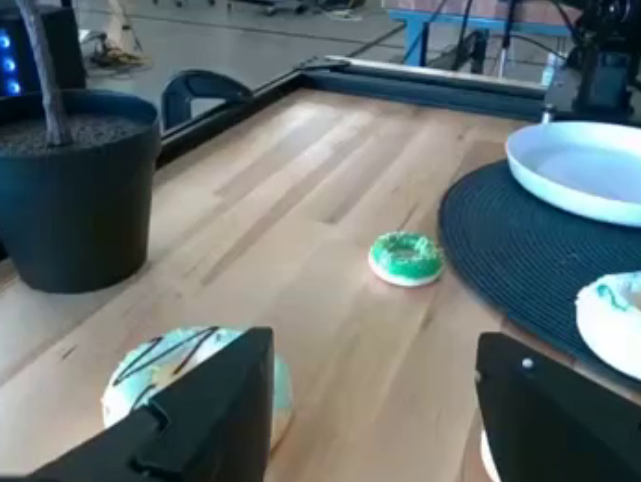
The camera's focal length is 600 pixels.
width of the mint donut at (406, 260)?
~4.8 centimetres.
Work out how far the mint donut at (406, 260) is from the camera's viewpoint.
~39.1 centimetres.
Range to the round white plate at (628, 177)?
~54.8 centimetres.
